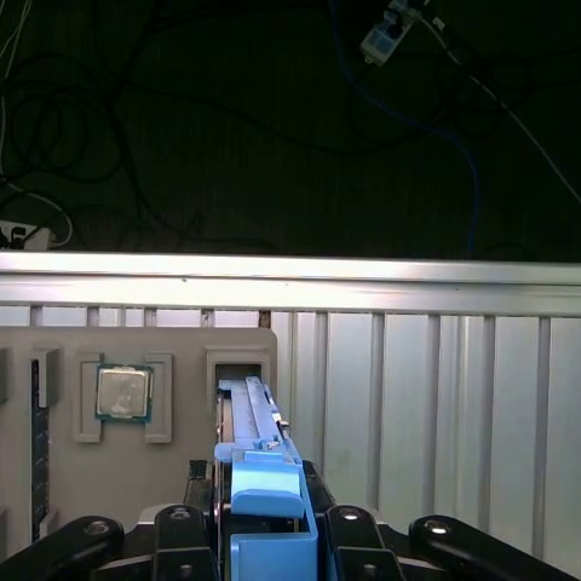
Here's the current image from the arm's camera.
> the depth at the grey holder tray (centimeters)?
32.5
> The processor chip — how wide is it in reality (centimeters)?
3.5
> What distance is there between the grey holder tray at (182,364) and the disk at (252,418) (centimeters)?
13.9
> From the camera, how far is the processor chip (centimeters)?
31.3
